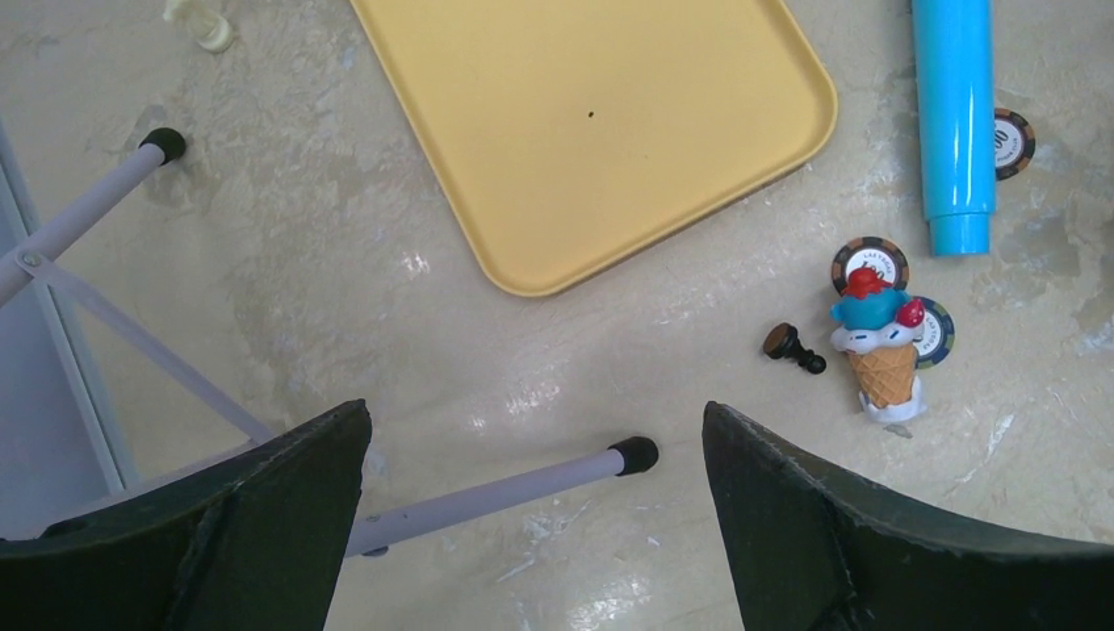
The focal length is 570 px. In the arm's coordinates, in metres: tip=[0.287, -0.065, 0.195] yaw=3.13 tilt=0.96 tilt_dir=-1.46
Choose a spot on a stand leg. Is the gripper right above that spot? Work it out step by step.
Stand leg: pixel (499, 490)
Where the gripper would land: (600, 394)
Error right in the picture ≈ -0.037 m
Error up in the picture ≈ -0.040 m
Picture right, in the arm's axes = (cos(yaw), sin(yaw)) = (cos(3.13), sin(3.13)) = (-1.000, 0.012)
Picture up, in the arm's axes = (-sin(yaw), cos(yaw)) = (-0.012, -1.000)
Move = error right * picture right + error up * picture up = -0.037 * (-1.000, 0.012) + (-0.040) * (-0.012, -1.000) = (0.037, 0.040) m
Target = tip + move = (0.287, -0.065) + (0.037, 0.040) = (0.324, -0.025) m
Length of the move = sqrt(0.037^2 + 0.040^2) = 0.054 m
Lined up (within 0.02 m)? 0.054 >= 0.02, so no
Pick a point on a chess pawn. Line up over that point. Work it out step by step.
Chess pawn: pixel (791, 347)
Where the gripper would land: (600, 394)
Error right in the picture ≈ 0.105 m
Error up in the picture ≈ 0.026 m
Picture right, in the arm's axes = (cos(yaw), sin(yaw)) = (cos(3.13), sin(3.13)) = (-1.000, 0.012)
Picture up, in the arm's axes = (-sin(yaw), cos(yaw)) = (-0.012, -1.000)
Move = error right * picture right + error up * picture up = 0.105 * (-1.000, 0.012) + 0.026 * (-0.012, -1.000) = (-0.105, -0.025) m
Target = tip + move = (0.287, -0.065) + (-0.105, -0.025) = (0.182, -0.090) m
Length of the move = sqrt((-0.105)^2 + (-0.025)^2) = 0.108 m
Lined up to begin with (within 0.02 m)? 0.108 >= 0.02, so no
